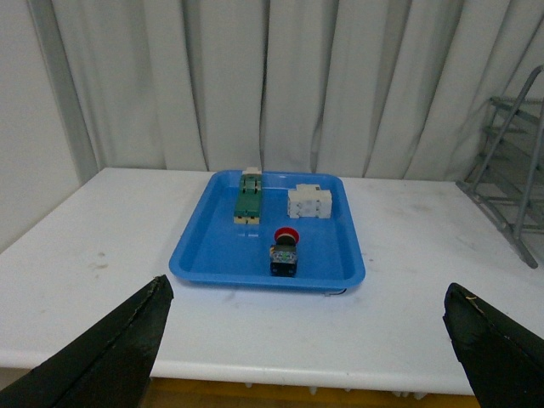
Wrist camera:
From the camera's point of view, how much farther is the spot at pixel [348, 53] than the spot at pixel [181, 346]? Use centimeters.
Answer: 20.4
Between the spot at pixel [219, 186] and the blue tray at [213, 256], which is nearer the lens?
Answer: blue tray at [213, 256]
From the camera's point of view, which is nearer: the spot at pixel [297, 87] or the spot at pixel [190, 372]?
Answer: spot at pixel [190, 372]
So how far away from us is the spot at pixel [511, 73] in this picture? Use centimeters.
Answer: 60.3
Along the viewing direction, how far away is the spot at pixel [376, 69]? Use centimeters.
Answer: 60.5
